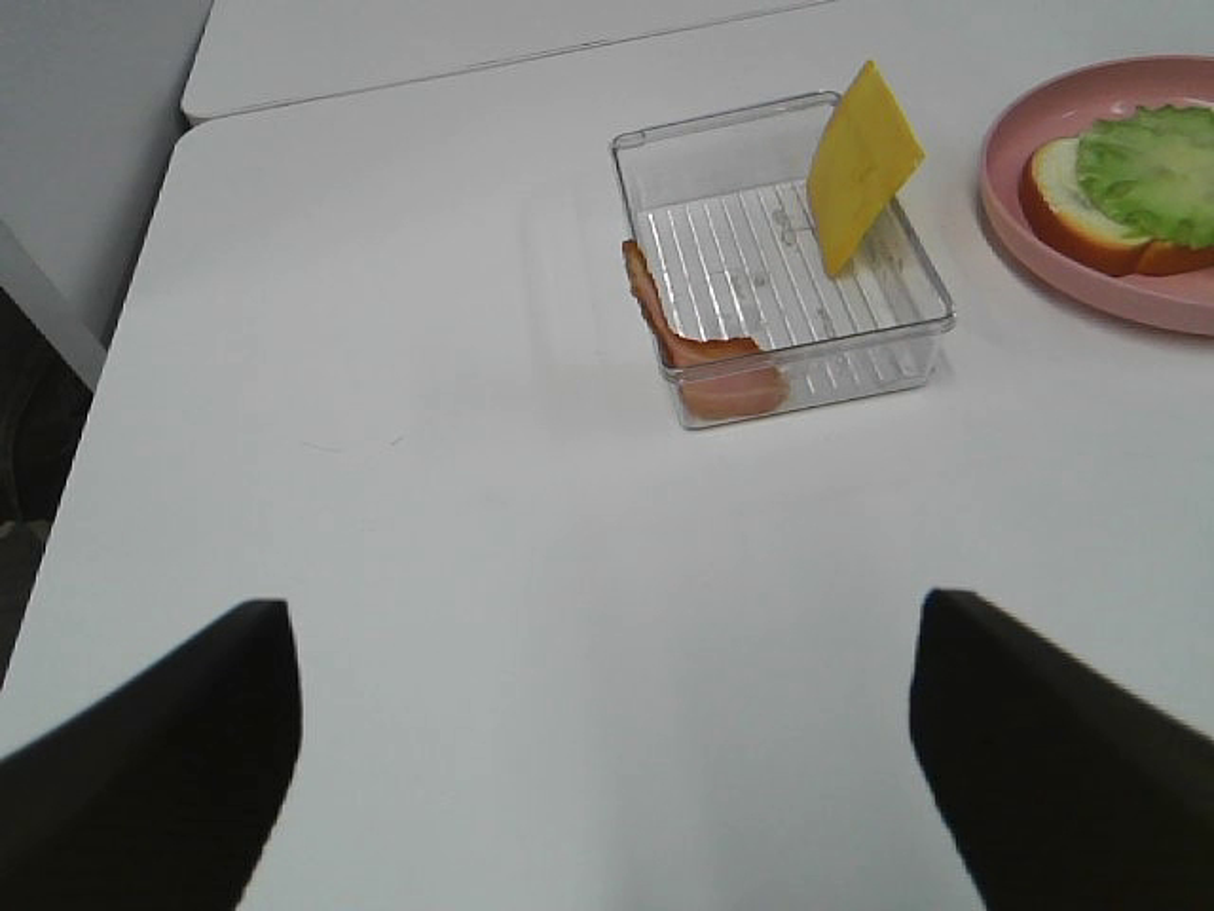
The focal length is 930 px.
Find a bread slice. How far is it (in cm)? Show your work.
Pixel: (1059, 213)
Opposite edges: (1026, 162), (1165, 274)
Apparent size = sqrt((1165 - 1026)^2 + (274 - 162)^2) = 179 px
Physical size: about 9.2 cm
Distance = focal length * physical size / apparent size = 930 * 9.2 / 179 = 47.8 cm
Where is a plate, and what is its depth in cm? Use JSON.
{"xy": [1065, 105], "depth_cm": 54.2}
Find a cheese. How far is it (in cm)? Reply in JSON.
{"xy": [865, 156], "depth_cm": 48.3}
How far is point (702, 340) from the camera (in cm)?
47.4
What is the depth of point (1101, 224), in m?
0.464
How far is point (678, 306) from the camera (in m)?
0.507
